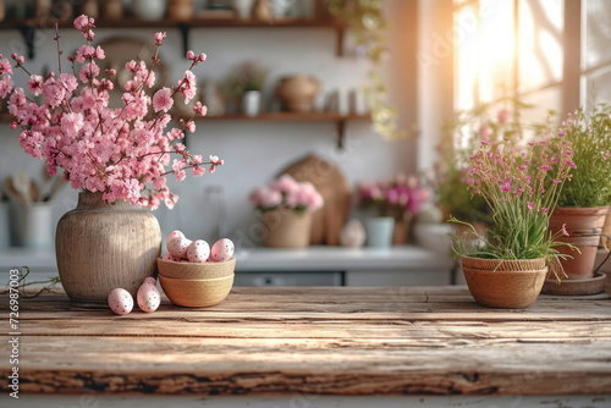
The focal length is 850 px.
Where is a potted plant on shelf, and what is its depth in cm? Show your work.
Location: (515, 220)
Endpoints: (499, 307), (528, 143)
Size in the image = √((528 - 499)² + (307 - 143)²) = 167 px
True size ≈ 31.1 cm
Depth = focal length × true size / size in the image = 850 × 31.1 / 167 = 158.3 cm
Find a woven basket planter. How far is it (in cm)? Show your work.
Location: (505, 281)
Endpoints: (464, 277), (543, 284)
Size in the image = √((543 - 464)² + (284 - 277)²) = 79 px
True size ≈ 14.4 cm
Depth = focal length × true size / size in the image = 850 × 14.4 / 79 = 154.9 cm
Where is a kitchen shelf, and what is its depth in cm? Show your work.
Location: (297, 119)
Endpoints: (198, 119), (369, 120)
Size in the image = √((369 - 198)² + (120 - 119)²) = 171 px
True size ≈ 64.8 cm
Depth = focal length × true size / size in the image = 850 × 64.8 / 171 = 322.1 cm
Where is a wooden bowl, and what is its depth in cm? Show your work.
Location: (196, 282)
Endpoints: (159, 281), (232, 282)
Size in the image = √((232 - 159)² + (282 - 281)²) = 73 px
True size ≈ 13.5 cm
Depth = focal length × true size / size in the image = 850 × 13.5 / 73 = 157.2 cm
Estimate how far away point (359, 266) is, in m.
2.755
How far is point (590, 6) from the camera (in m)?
2.043
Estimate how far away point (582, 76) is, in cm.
209.8
